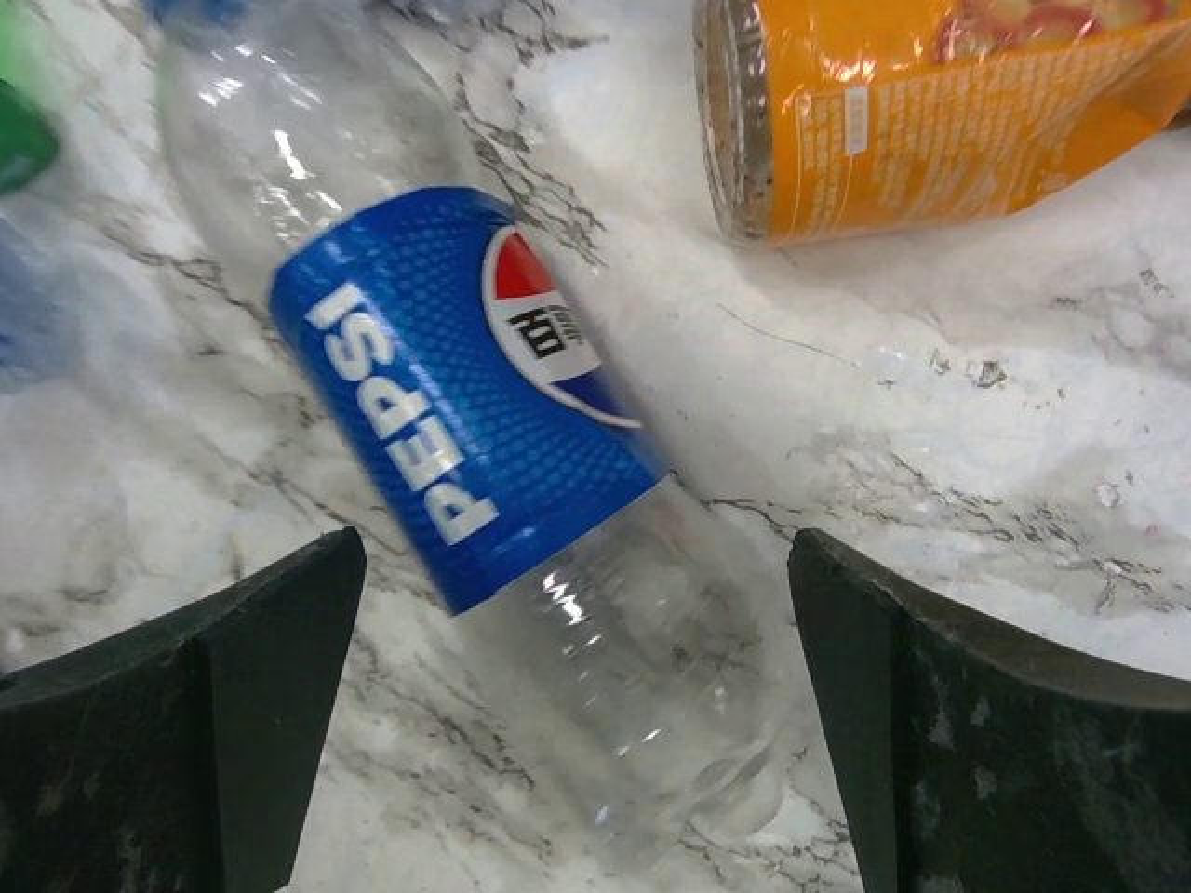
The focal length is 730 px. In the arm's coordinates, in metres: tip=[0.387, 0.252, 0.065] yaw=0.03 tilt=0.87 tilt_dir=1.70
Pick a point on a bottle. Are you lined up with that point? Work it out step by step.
Bottle: at (605, 599)
Where the gripper would land, going straight down: (572, 547)
Offset right in the image ≈ 0.001 m
Offset up in the image ≈ -0.020 m
Image right, in the arm's axes = (cos(yaw), sin(yaw)) = (cos(0.03), sin(0.03)) = (1.000, 0.030)
Image up, in the arm's axes = (-sin(yaw), cos(yaw)) = (-0.030, 1.000)
Move = offset right × image right + offset up × image up = 0.001 × (1.000, 0.030) + (-0.020) × (-0.030, 1.000) = (0.002, -0.020) m
Goal = tip + move = (0.387, 0.252) + (0.002, -0.020) = (0.389, 0.232) m
Length of the move = √(0.002² + (-0.020)²) = 0.02010 m
Lined up (within 0.02 m)? 0.02010 ≥ 0.02, so no
